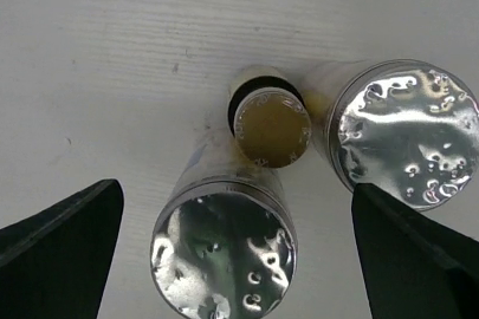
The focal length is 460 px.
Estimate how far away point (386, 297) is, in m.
0.11
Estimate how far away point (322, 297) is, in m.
0.34
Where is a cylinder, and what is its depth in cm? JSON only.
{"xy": [224, 241], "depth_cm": 17.4}
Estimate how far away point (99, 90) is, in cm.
30.9
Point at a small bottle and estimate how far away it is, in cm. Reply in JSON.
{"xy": [267, 117], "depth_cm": 16.5}
